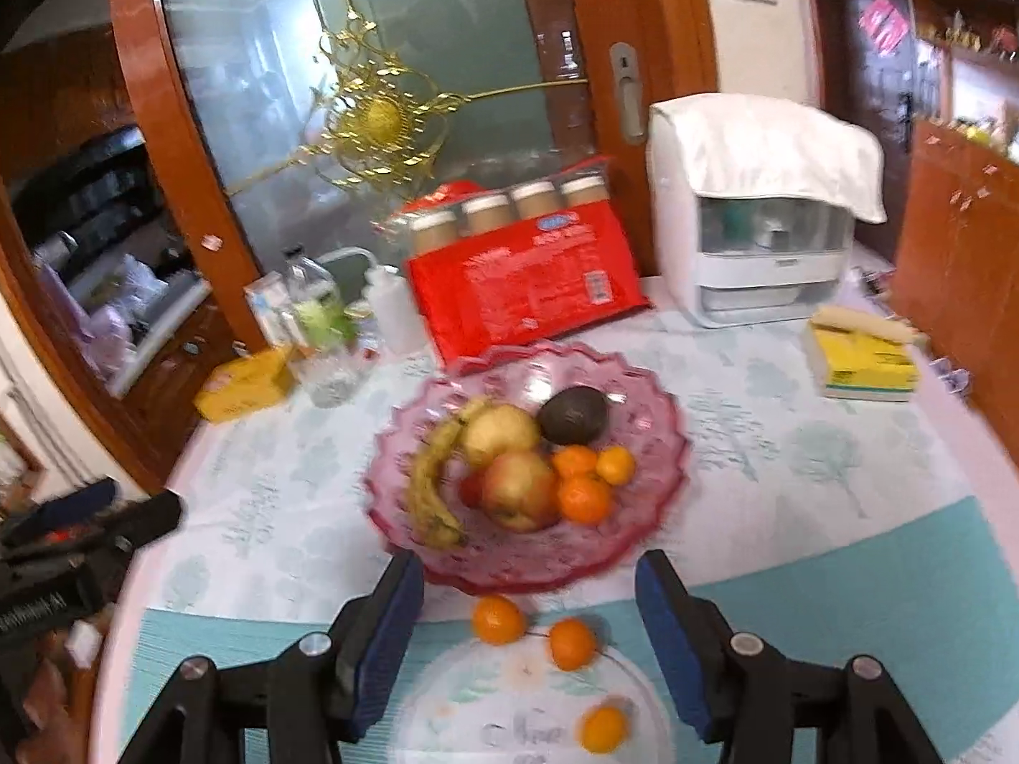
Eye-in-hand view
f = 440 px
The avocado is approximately 6.6cm in width.
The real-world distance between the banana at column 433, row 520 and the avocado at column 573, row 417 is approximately 15.2cm.
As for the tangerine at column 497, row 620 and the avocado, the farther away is the avocado.
